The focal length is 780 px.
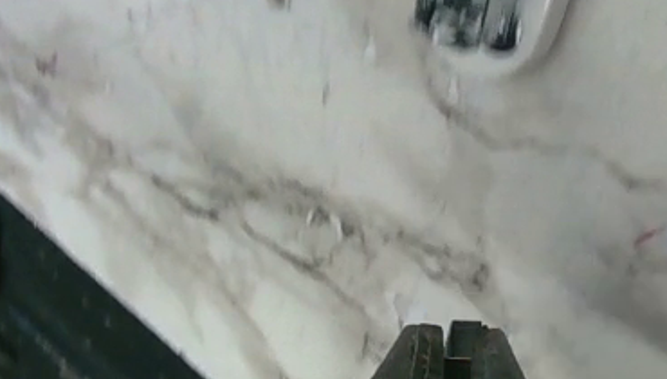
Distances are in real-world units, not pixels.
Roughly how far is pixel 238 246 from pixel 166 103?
0.05 m

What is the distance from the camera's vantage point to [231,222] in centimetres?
24.0

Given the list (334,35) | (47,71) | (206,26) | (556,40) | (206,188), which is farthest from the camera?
(47,71)

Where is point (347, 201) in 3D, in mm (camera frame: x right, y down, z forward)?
(4, 3, 203)

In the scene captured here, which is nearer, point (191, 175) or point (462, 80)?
point (462, 80)

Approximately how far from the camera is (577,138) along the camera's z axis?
0.15m

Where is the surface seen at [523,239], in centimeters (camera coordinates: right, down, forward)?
(4.2, 1.1, 16.7)

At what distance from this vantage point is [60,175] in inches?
11.95

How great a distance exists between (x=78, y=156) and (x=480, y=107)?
0.17 metres

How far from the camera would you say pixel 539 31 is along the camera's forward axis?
0.456 ft

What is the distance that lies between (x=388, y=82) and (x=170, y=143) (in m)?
0.09

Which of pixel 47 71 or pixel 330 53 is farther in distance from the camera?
pixel 47 71

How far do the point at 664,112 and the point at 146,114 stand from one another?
0.16 metres

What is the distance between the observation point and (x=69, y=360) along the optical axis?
357 millimetres

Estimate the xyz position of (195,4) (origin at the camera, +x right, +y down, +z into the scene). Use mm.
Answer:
(-34, -48, 217)

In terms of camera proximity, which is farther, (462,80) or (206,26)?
(206,26)

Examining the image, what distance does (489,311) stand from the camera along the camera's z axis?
7.14 inches

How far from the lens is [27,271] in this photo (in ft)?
1.17

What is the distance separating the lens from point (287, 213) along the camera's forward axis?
0.725ft

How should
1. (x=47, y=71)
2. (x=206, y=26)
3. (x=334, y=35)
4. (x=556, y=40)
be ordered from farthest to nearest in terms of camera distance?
(x=47, y=71) → (x=206, y=26) → (x=334, y=35) → (x=556, y=40)

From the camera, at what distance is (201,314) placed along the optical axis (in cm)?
27.1

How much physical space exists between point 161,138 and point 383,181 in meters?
0.09

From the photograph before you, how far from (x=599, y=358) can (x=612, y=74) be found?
2.48 inches
